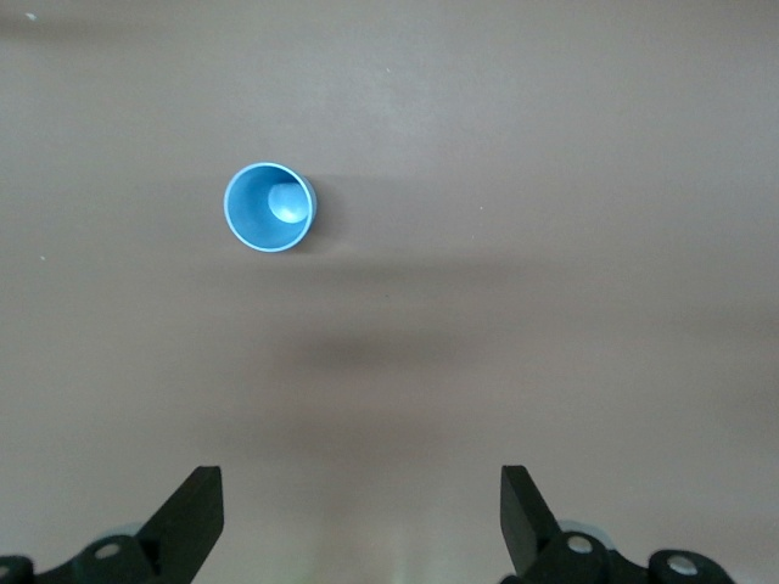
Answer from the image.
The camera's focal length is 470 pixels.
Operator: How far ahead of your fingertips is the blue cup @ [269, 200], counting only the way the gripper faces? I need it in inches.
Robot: 14.4
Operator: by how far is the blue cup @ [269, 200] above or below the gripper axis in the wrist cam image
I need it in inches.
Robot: 5.4 up
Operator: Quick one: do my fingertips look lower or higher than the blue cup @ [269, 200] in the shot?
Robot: lower
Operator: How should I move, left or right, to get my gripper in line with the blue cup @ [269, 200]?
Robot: left
